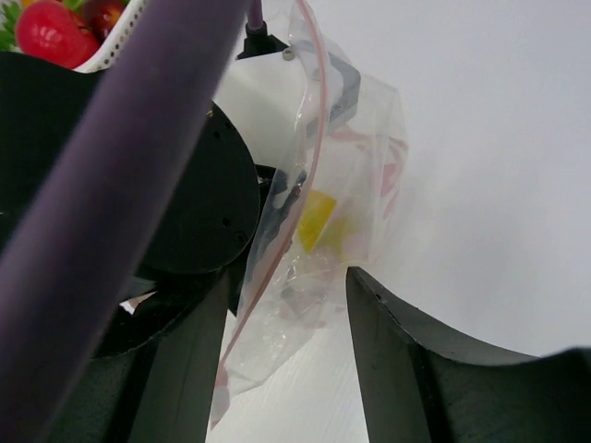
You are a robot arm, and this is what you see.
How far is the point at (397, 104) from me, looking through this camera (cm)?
Maybe 43.6 centimeters.
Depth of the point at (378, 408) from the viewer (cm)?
It's 10.0 centimeters away.
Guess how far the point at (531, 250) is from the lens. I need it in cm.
Estimated at 37.8 centimeters.
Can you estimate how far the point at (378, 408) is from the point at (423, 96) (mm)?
419 millimeters or so.
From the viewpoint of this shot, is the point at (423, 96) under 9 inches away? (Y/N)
N.
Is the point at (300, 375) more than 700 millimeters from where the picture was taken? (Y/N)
N.
